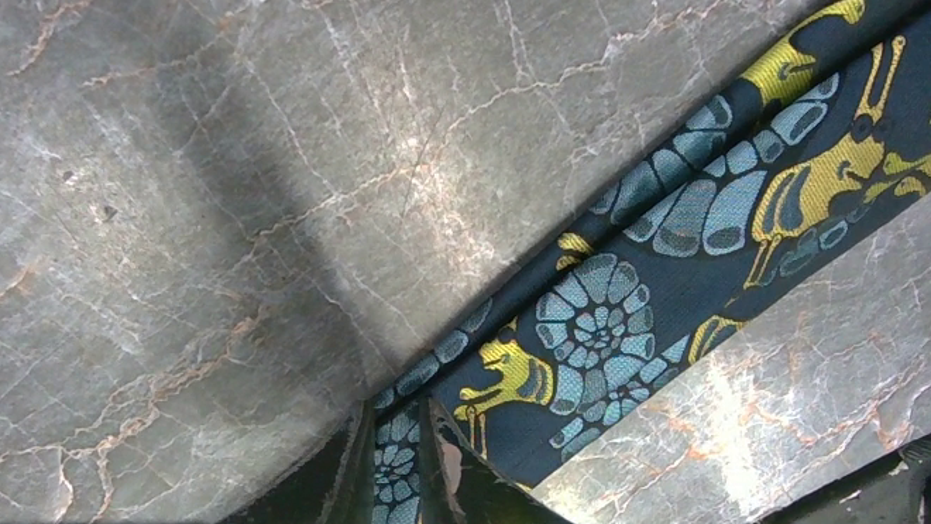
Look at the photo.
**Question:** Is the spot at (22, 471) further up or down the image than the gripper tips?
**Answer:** down

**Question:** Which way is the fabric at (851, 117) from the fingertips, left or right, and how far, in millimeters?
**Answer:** 107 right

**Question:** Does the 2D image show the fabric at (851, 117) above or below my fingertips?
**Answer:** above

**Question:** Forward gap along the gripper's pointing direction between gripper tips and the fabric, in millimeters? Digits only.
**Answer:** 48

